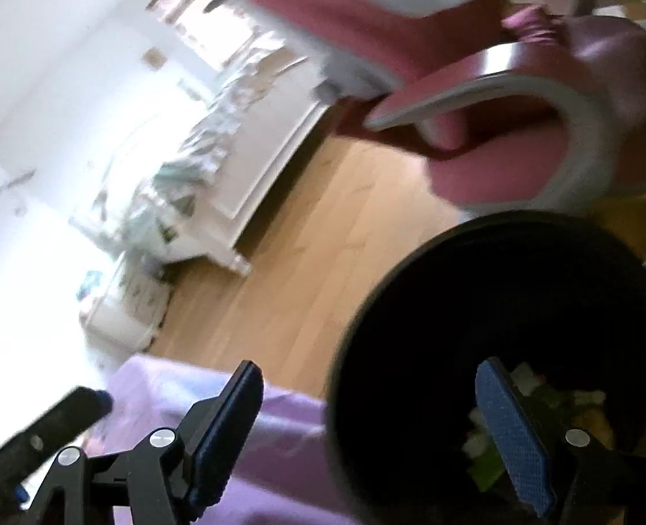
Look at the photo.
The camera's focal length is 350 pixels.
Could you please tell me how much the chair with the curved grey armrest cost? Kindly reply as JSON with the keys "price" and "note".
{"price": null, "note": "The price can't be determined from the photo."}
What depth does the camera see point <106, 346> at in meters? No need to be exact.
2.6 m
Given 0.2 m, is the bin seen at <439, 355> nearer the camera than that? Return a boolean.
false
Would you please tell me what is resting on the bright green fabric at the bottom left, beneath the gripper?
The fabric there is purple, not green.
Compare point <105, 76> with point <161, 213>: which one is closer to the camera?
point <161, 213>
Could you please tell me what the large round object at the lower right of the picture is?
A black bin
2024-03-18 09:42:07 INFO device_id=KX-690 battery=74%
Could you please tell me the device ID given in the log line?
KX-690
